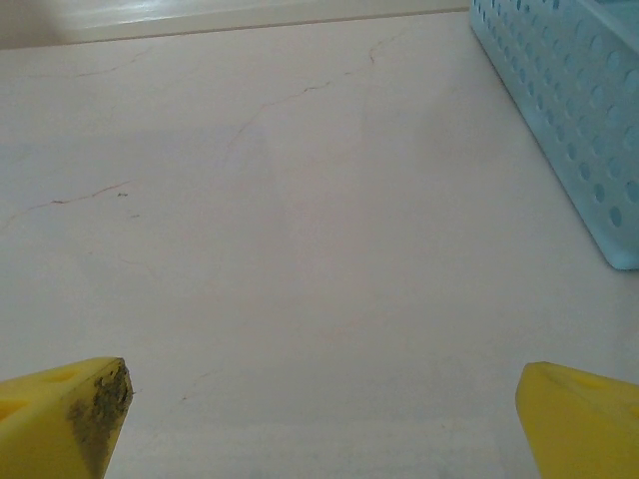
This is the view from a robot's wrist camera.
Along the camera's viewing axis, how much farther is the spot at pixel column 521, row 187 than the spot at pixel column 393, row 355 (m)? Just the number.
0.053

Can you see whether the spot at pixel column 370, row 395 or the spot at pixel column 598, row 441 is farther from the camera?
spot at pixel column 370, row 395

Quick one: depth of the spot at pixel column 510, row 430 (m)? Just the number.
0.142

